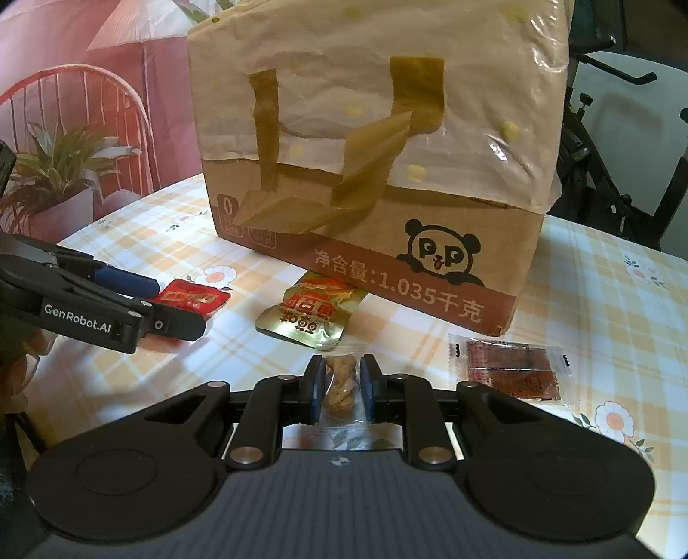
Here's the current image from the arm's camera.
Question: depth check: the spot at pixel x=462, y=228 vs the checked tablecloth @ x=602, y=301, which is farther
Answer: checked tablecloth @ x=602, y=301

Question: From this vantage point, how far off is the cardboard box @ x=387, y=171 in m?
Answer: 0.164

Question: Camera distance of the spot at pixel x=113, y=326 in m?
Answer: 0.118

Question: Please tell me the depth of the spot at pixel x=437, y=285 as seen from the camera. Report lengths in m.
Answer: 0.194

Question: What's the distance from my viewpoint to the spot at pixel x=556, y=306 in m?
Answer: 0.207

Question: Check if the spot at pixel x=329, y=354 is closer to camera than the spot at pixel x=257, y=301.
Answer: Yes.

